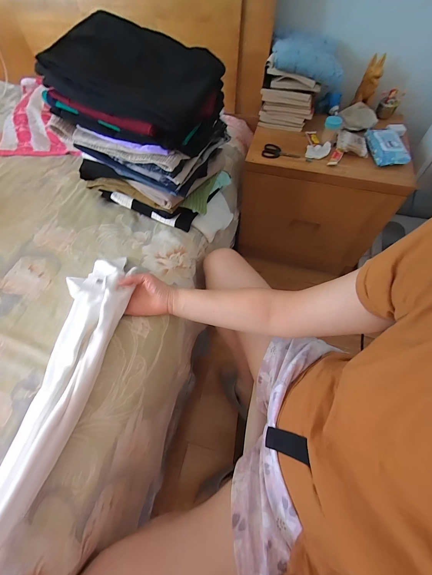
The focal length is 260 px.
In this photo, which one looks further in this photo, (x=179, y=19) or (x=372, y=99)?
(x=372, y=99)

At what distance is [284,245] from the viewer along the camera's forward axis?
1.02m

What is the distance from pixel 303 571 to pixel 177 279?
537mm

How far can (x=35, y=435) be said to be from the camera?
15.15 inches

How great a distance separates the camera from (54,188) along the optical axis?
754 mm

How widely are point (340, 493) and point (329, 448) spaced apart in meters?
0.05

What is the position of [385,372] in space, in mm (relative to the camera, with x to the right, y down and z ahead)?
(181, 91, 272)

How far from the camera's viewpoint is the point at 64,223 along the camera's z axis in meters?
0.68

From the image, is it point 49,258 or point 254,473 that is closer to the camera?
point 254,473

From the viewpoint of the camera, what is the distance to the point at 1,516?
32.8 centimetres

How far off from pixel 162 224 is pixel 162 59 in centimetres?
33.7

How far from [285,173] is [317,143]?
5.81 inches

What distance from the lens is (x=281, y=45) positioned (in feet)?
2.38

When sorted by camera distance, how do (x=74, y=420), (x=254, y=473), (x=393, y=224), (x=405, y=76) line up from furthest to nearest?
(x=393, y=224) > (x=405, y=76) > (x=254, y=473) > (x=74, y=420)

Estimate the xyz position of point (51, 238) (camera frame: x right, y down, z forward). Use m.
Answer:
(-0.419, -0.126, 0.651)

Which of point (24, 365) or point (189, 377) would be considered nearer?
point (24, 365)

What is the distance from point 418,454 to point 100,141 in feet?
2.30

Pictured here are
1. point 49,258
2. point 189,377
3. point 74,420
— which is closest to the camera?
point 74,420

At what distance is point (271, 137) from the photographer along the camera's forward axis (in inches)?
32.91

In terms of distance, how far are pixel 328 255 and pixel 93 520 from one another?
1014 millimetres

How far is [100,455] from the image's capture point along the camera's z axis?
0.41m

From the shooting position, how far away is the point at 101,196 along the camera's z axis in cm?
73.0

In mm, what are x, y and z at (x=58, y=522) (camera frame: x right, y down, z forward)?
(-232, 346, 376)
